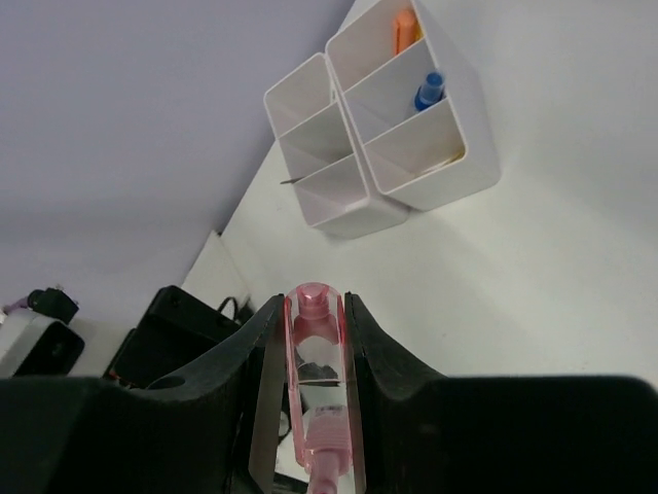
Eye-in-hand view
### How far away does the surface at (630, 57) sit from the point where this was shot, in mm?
About 328 mm

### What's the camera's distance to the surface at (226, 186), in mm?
About 712 mm

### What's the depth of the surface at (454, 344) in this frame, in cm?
About 38.3 cm

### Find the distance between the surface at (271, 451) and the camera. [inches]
About 3.9 in

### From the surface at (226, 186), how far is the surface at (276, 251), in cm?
About 18.7 cm

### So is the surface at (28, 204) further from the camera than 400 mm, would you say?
Yes

